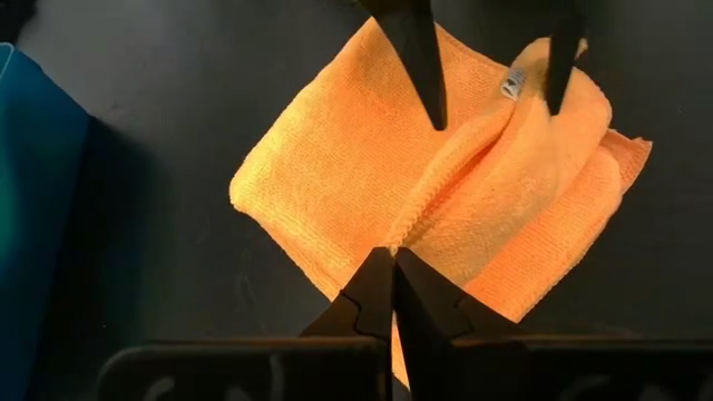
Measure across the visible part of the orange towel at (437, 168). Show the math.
Physical size ≈ 15.1 cm
Edge pixels: (329, 65), (557, 281)
Size in pixels = √((557 - 329)² + (281 - 65)²) = 314 px
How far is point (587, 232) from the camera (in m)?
0.160
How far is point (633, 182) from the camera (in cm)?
16.7
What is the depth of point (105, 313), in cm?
21.9
